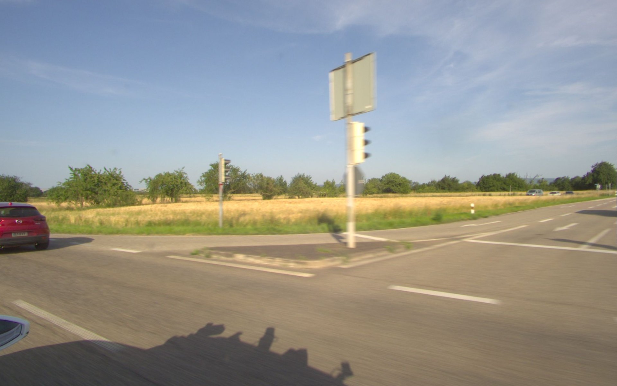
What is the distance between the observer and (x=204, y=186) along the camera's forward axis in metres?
54.5

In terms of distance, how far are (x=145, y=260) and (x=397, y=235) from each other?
9.92 metres

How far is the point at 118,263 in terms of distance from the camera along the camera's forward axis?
7757 millimetres

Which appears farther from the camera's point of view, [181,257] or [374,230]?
[374,230]

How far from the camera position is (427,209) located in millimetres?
23610

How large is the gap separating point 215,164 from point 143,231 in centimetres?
3933

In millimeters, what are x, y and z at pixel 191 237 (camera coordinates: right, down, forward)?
(-5074, 1583, 13619)

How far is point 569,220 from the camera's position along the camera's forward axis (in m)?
19.2

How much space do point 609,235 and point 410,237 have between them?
24.7ft

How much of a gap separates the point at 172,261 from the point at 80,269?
187cm

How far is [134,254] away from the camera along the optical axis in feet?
29.7

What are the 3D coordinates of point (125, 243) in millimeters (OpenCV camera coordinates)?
(-6689, 1564, 11517)

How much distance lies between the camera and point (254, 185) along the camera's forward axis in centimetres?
5721

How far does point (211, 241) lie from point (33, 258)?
518 centimetres

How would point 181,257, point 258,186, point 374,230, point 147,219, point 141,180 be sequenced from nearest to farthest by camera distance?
point 181,257
point 374,230
point 147,219
point 141,180
point 258,186

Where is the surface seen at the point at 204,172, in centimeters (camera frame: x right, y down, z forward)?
(-1794, -428, 5424)

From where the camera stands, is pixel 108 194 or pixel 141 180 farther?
pixel 141 180

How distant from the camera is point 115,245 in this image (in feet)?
36.3

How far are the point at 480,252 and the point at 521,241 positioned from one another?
326 cm

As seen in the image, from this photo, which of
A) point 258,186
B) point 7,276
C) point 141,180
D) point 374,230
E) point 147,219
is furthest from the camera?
point 258,186

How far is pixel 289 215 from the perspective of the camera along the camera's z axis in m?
19.7

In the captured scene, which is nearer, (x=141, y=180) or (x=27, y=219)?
(x=27, y=219)

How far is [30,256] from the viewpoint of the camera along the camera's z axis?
8728 millimetres
